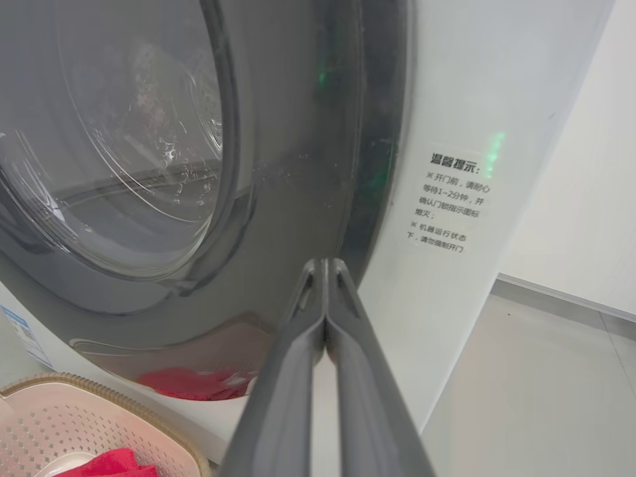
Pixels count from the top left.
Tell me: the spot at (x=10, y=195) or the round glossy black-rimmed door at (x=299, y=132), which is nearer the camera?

The round glossy black-rimmed door at (x=299, y=132)

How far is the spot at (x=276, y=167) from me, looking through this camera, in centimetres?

13.4 cm

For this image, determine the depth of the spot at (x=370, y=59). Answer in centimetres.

10.3 cm

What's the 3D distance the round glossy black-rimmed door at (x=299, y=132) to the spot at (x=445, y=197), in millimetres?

61 mm

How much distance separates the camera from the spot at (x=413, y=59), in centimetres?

10.7 cm

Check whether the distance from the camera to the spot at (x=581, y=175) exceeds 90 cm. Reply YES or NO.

NO

